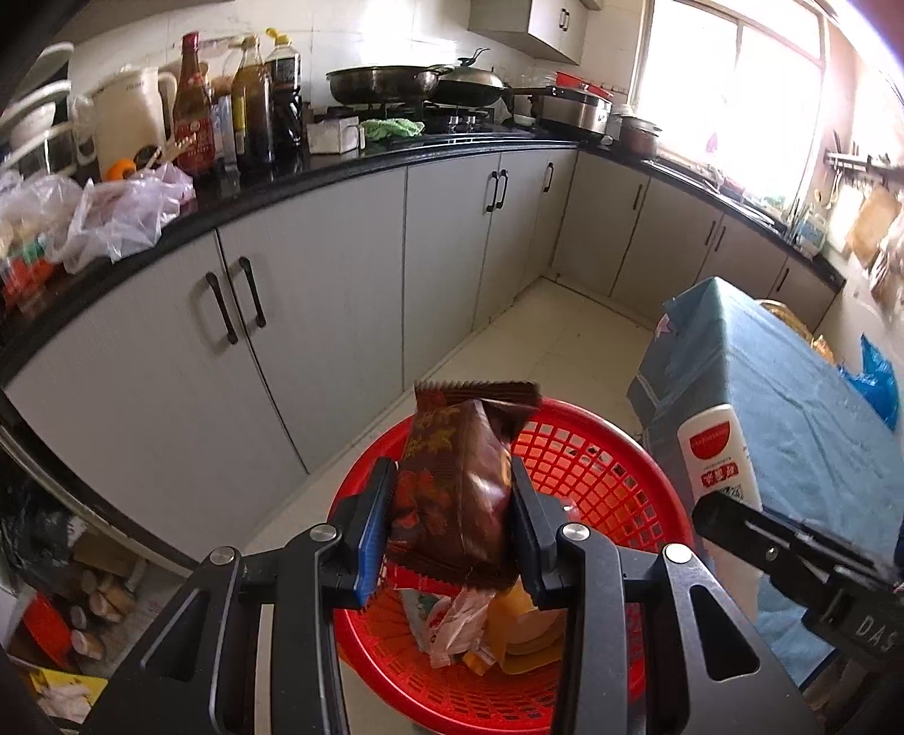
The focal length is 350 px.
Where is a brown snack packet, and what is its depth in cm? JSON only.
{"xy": [453, 491], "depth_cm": 9.1}
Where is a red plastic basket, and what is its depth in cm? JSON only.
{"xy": [572, 453], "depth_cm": 22.9}
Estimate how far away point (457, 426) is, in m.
0.10
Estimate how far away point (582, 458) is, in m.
0.23
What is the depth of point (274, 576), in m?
0.06
